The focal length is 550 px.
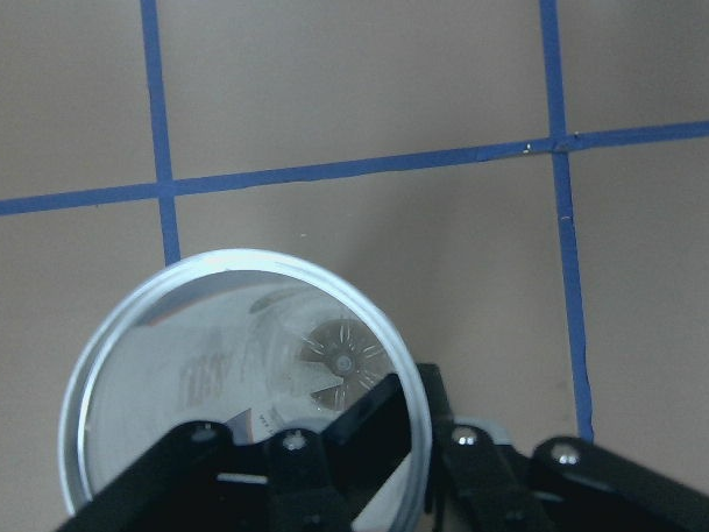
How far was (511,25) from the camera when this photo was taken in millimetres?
327

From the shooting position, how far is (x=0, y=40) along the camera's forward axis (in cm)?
34.3

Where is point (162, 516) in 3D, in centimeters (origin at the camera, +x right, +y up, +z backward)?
(-3.2, -4.2, -9.2)

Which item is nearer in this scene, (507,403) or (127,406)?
(127,406)

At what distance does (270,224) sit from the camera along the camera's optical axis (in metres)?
0.335

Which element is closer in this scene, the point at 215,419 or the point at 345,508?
the point at 345,508

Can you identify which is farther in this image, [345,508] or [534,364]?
[534,364]

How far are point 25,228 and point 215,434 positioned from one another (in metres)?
0.290

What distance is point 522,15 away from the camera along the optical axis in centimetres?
32.7

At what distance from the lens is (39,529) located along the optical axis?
13.53 inches

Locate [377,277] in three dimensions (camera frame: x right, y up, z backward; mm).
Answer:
(14, -7, -331)

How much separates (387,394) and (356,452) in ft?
0.078

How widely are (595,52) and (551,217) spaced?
10.2cm

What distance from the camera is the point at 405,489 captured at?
0.141m

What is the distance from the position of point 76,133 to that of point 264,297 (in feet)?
0.681

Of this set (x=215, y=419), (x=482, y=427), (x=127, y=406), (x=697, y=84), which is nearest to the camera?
(x=482, y=427)

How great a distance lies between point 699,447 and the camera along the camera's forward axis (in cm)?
32.2

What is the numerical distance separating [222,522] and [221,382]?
12.6 cm

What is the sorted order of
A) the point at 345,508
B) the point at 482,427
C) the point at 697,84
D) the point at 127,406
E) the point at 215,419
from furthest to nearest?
the point at 697,84 > the point at 215,419 > the point at 127,406 > the point at 482,427 > the point at 345,508

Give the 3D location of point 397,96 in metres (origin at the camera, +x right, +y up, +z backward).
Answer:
(0.026, 0.103, -0.331)

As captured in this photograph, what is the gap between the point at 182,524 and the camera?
92 millimetres

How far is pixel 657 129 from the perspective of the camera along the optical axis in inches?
12.71

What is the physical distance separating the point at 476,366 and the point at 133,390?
20.8 centimetres
